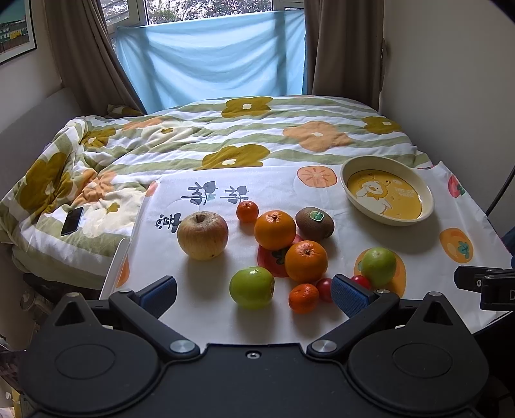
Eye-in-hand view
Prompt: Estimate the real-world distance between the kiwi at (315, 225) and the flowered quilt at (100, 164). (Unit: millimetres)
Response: approx. 1050 millimetres

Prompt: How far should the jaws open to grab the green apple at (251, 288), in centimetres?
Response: approx. 5 centimetres

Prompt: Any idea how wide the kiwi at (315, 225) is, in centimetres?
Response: approx. 5 centimetres

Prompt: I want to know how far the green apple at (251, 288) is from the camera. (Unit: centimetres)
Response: approx. 27 centimetres

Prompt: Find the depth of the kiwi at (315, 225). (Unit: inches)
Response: approx. 14 inches

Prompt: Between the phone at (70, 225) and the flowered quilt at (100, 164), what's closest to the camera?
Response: the phone

